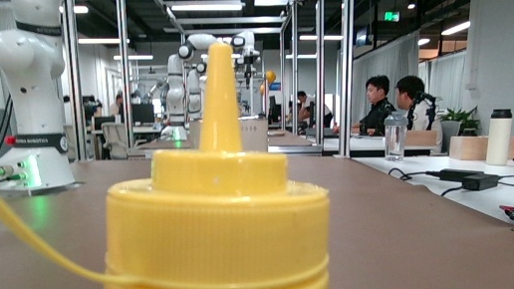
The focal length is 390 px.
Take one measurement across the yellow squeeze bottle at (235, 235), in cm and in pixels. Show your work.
Physical size ≈ 5.5 cm
Opposite edges: (107, 233), (327, 237)
Size in the image = √((327 − 107)² + (237 − 233)²) = 220 px
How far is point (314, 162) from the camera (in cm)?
148.4
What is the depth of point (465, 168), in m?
1.331
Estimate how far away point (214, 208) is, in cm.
8.5
